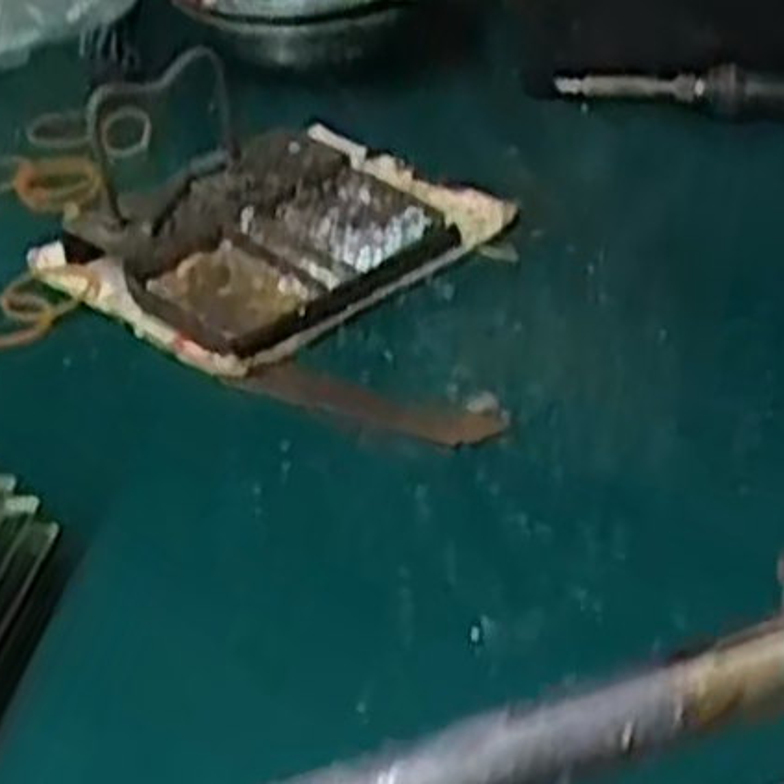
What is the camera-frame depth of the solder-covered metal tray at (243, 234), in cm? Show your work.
Edge pixels: (30, 267), (516, 207)
Actual size across the line of sight ≈ 18.8 cm
Size in pixels = sqrt((516 - 30)^2 + (267 - 207)^2) = 490 px
Focal length ≈ 1370 px
Depth = focal length * actual size / size in pixels = 1370 * 18.8 / 490 = 52.6 cm
